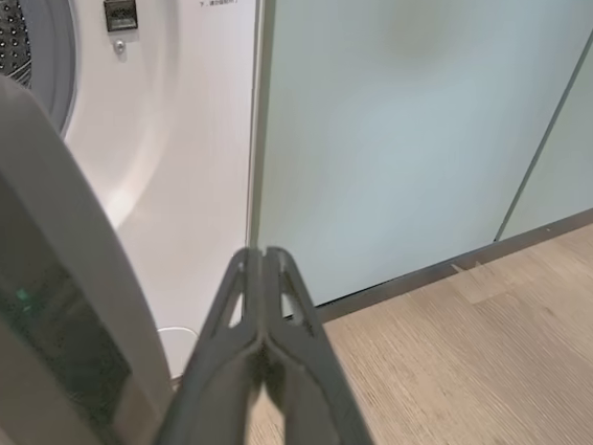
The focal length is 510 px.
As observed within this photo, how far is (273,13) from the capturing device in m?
0.360

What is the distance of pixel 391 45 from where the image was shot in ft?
1.428

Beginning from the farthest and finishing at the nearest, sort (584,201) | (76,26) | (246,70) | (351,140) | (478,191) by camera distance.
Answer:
(584,201)
(478,191)
(351,140)
(246,70)
(76,26)

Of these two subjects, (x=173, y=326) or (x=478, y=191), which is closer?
(x=173, y=326)

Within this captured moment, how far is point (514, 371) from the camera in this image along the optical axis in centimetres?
74.1

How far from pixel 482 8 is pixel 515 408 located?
0.508 m

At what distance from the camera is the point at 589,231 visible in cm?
98.3

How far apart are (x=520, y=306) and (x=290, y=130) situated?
56.5 cm

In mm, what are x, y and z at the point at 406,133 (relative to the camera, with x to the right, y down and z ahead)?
(111, -90, 525)

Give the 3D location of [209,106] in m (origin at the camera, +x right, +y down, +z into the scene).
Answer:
(-0.067, -0.089, 0.388)

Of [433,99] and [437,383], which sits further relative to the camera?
[437,383]

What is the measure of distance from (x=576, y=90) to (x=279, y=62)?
43.5cm

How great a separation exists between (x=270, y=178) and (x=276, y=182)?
0.010 m

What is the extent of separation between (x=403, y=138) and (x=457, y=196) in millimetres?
171

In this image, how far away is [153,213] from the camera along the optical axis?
0.432 meters

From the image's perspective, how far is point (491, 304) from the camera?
2.721ft

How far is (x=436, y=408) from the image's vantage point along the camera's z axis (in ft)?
2.250

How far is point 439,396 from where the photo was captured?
69.8cm

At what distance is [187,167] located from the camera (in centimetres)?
41.7

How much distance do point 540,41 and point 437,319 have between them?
427mm

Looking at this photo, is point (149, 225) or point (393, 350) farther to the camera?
point (393, 350)

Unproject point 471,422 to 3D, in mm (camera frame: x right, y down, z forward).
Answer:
(219, 252, 676)

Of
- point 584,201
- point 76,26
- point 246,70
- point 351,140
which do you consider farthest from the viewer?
point 584,201
